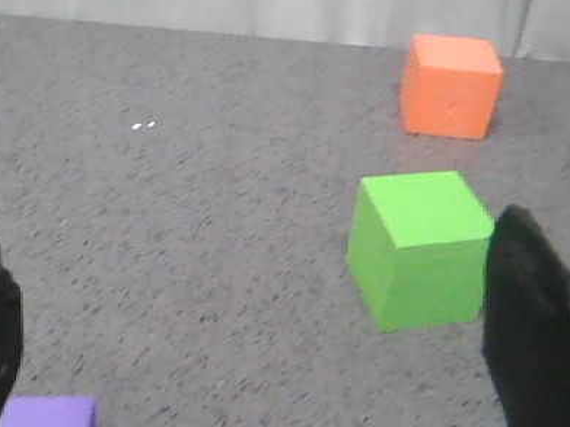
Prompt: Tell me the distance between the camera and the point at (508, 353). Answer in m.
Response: 0.101

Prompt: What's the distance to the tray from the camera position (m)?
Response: Can't see any tray.

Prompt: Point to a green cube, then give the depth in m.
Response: (419, 247), 0.372 m

